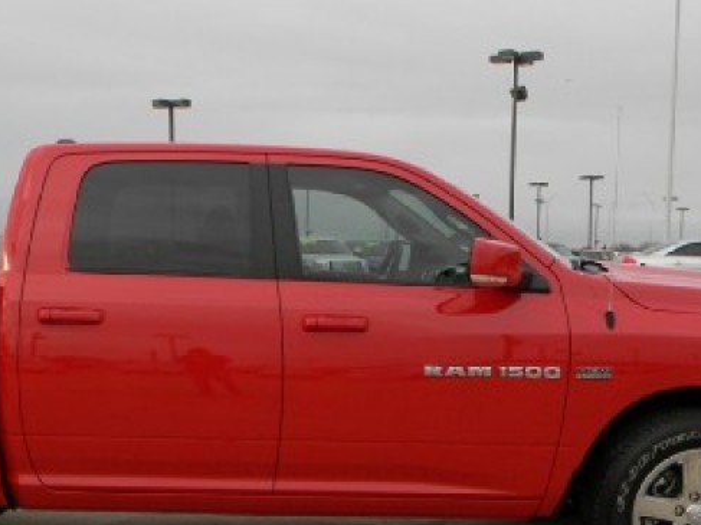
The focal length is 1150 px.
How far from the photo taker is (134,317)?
4254 mm

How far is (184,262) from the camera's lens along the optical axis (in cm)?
443

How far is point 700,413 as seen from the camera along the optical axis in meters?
4.60

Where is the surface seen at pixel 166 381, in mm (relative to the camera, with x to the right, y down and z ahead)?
(-688, 446, 4261)

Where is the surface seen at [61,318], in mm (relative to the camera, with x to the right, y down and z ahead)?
(-1080, 206, 4226)

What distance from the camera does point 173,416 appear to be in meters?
4.29

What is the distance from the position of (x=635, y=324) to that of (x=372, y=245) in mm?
1034

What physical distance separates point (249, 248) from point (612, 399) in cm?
149

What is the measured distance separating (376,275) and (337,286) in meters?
0.17

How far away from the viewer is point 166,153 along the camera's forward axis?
15.1 ft

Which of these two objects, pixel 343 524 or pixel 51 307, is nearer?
pixel 51 307

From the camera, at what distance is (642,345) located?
4.50 meters

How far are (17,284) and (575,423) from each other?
2.19 metres

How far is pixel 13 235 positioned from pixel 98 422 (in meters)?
0.80

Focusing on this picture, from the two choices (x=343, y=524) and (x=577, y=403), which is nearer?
(x=577, y=403)

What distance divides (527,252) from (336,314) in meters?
0.80

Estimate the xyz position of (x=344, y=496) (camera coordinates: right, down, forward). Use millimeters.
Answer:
(-21, 903, 4421)

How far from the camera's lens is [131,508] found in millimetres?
4423

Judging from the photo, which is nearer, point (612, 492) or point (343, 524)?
point (612, 492)

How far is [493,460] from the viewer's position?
176 inches

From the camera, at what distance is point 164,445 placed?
14.2 ft
